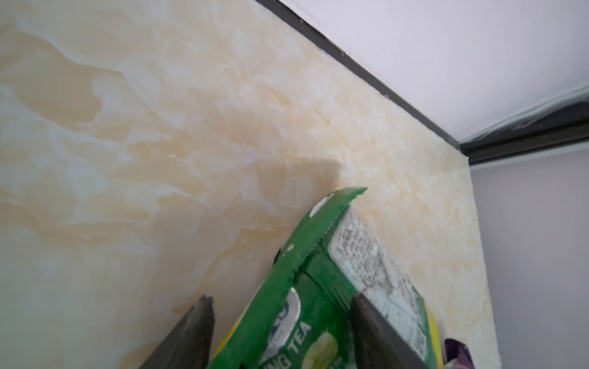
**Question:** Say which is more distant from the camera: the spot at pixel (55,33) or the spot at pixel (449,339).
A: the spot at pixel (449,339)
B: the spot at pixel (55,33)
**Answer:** A

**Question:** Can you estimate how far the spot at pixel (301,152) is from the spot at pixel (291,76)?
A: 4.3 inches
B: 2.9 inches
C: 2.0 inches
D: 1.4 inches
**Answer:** C

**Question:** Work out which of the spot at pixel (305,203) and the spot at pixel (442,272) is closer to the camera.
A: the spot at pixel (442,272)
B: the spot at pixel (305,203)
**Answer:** B

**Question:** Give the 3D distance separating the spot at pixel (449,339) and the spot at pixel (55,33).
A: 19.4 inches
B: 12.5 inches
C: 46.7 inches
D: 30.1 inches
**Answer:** B

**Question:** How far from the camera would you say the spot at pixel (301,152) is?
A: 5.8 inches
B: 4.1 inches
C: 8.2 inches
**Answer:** A

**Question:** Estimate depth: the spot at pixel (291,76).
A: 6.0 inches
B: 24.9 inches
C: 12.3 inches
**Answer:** A

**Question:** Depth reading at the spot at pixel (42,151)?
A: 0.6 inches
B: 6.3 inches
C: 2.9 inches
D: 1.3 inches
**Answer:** C

